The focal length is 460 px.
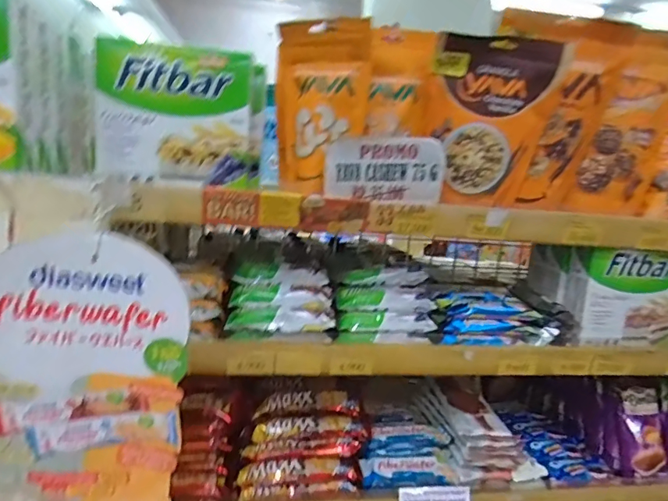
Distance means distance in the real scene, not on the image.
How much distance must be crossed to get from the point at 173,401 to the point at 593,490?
1.921ft

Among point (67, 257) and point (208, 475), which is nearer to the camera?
point (67, 257)

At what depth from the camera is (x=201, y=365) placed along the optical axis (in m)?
0.513

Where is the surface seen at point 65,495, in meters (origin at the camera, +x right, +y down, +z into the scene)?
(-0.231, 0.210, 0.398)

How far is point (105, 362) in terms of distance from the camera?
1.253 ft

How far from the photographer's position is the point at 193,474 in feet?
1.843

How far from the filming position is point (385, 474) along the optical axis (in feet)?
1.962

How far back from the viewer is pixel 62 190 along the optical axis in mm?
355

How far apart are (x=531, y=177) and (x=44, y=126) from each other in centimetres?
50.5

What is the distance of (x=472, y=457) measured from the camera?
24.21 inches

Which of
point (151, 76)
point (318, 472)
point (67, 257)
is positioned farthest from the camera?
point (318, 472)

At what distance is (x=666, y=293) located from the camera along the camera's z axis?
2.055 ft

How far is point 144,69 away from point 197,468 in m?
0.461

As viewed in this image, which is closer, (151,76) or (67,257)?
(67,257)

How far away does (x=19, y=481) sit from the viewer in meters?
0.387

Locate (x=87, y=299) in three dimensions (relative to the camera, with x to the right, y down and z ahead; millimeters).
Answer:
(-198, 39, 372)

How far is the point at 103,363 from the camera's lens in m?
0.382

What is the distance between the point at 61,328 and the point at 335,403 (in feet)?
1.335

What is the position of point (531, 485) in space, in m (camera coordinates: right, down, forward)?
(0.268, 0.318, 0.629)

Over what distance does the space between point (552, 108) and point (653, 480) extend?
21.62 inches

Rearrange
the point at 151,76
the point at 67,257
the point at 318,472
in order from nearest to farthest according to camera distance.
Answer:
the point at 67,257, the point at 151,76, the point at 318,472

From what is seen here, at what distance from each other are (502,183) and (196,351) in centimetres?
39.1

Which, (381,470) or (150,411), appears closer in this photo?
(150,411)
